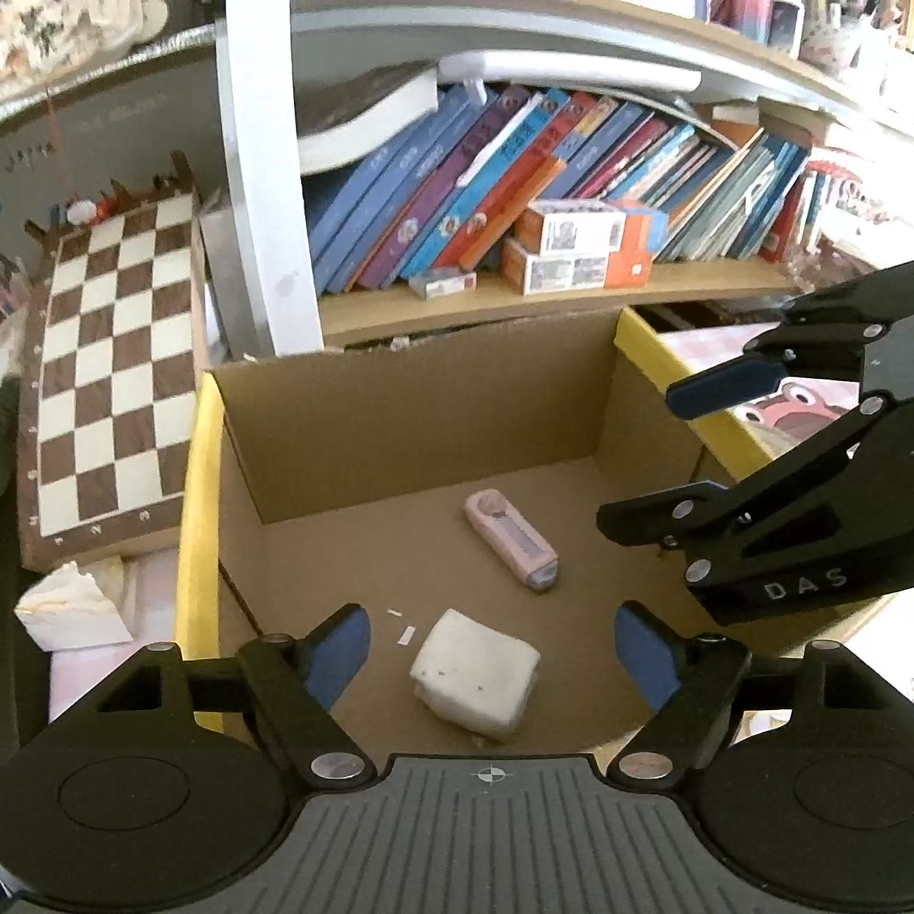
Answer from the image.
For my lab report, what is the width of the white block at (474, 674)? That'd be about 5.2 centimetres.
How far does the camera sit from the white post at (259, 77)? Maybe 22.6 centimetres.
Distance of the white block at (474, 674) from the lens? It's roughly 22.2 centimetres from the lens.
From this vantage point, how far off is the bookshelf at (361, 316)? 42.2 centimetres or so.
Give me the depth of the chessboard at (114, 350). Somewhere near 27.3 centimetres.
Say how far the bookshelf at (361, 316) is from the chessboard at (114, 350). ~21.0 centimetres
